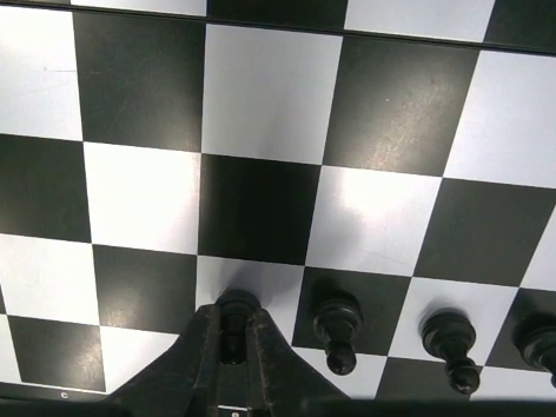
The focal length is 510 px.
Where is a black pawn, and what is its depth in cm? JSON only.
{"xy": [447, 332], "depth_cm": 15.2}
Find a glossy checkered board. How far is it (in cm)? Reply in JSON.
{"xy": [169, 159], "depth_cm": 13.5}
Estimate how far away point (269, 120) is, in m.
0.128
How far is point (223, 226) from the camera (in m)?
0.145
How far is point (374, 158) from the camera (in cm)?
13.1
